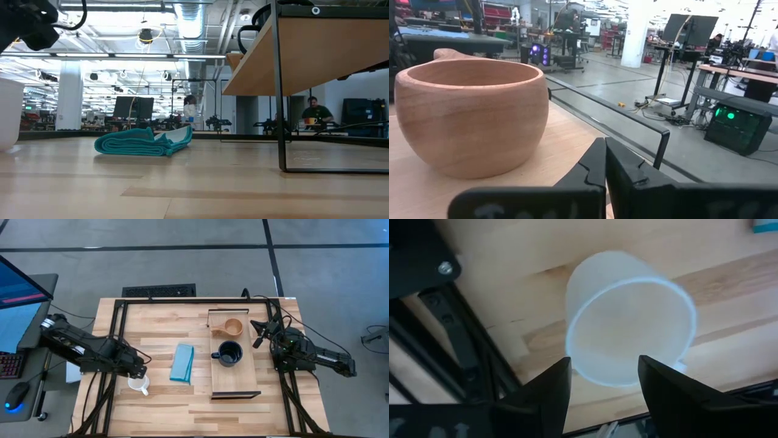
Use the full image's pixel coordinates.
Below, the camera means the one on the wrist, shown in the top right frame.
(1) In the image from the wrist camera, what shift lines the gripper up on the wooden cup at (471, 112)? A rough figure will do.
Solution: 68 millimetres to the left, then 19 millimetres up
